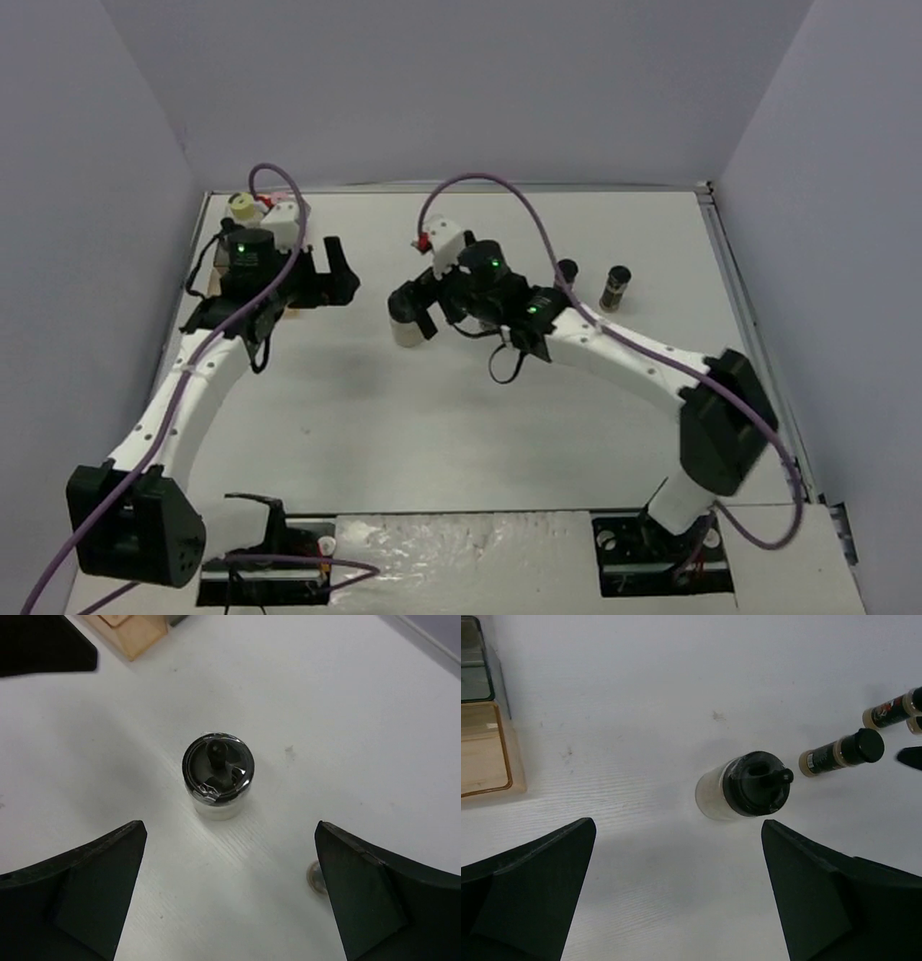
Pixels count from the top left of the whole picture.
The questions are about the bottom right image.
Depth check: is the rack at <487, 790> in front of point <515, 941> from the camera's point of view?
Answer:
no
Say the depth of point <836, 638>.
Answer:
458 millimeters
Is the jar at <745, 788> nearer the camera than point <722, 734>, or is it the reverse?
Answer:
the jar at <745, 788>
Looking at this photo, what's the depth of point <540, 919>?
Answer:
97 millimeters
